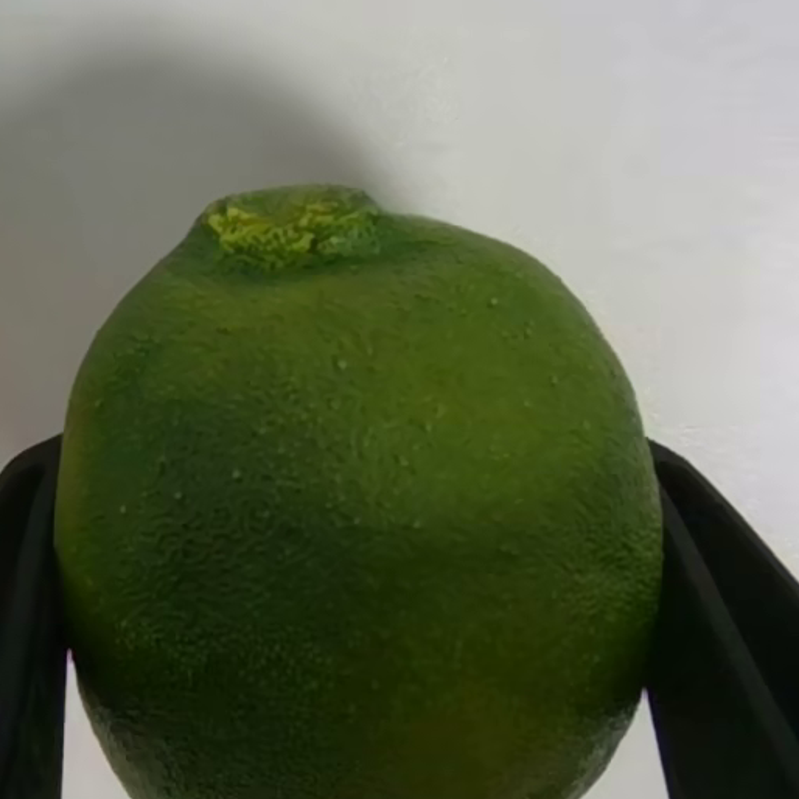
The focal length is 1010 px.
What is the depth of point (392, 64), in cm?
14.1
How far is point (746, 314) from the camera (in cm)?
15.1
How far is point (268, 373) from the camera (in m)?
0.090
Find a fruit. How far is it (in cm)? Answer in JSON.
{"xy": [362, 519], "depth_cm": 8.6}
